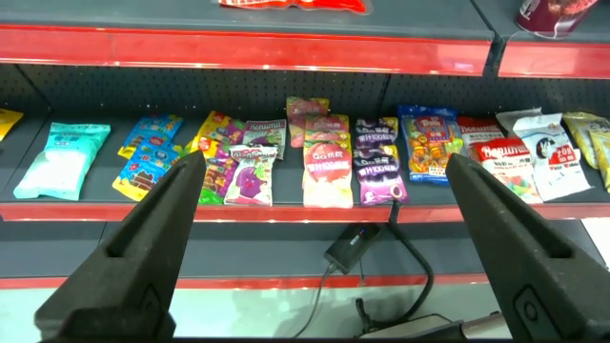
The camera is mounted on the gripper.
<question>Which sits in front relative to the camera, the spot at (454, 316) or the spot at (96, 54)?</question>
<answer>The spot at (96, 54)</answer>
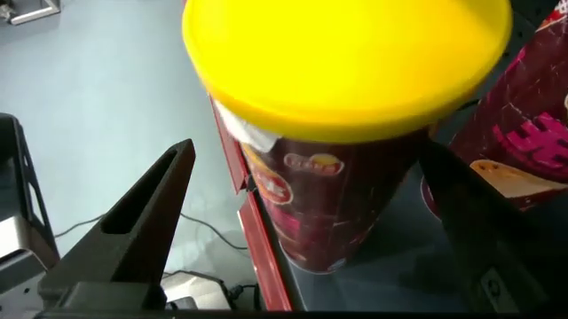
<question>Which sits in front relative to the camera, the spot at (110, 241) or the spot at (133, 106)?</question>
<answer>The spot at (110, 241)</answer>
